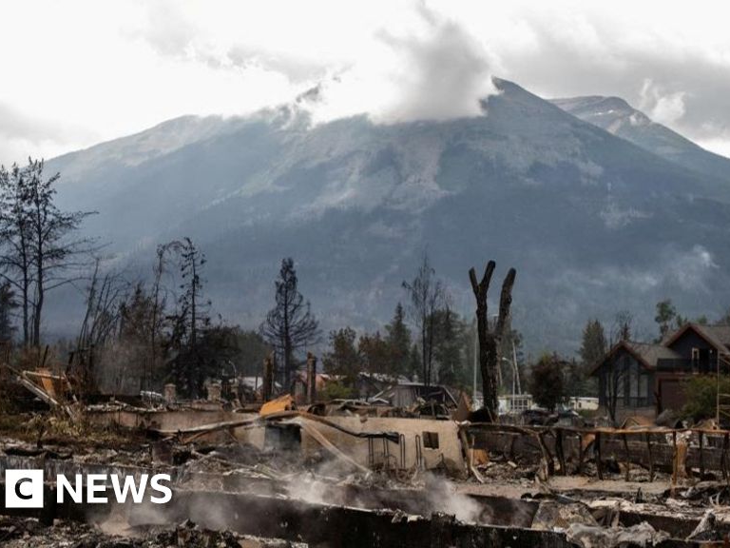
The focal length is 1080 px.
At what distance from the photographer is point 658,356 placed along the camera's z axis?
79.2 meters

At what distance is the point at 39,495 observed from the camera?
12702 mm

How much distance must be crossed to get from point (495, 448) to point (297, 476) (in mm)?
7490

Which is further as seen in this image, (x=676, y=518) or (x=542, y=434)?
(x=542, y=434)

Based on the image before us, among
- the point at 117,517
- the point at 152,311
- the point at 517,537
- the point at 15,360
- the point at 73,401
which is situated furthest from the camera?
the point at 152,311

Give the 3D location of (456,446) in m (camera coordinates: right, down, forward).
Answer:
(1.73, 3.24, 20.31)

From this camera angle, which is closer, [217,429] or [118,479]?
[118,479]

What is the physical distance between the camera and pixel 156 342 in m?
54.6

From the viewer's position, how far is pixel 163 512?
12351 mm

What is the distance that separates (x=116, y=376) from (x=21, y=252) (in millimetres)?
7402

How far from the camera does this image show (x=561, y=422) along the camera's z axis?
4605cm

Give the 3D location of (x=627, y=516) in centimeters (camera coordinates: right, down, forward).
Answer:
(273, 251, 1121)

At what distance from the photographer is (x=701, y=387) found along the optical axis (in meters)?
47.8

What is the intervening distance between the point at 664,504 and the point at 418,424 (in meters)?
5.48

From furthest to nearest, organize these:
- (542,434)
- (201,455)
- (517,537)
(542,434)
(201,455)
(517,537)

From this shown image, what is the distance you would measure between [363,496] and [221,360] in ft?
153

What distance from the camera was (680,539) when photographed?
9349mm

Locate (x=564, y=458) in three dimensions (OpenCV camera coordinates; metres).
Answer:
(3.80, 3.51, 20.59)

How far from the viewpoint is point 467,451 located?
66.3ft

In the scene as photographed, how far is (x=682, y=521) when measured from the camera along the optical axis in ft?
35.7

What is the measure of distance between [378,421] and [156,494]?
7.53m

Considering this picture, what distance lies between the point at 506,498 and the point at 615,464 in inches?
382

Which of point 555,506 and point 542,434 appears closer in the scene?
point 555,506
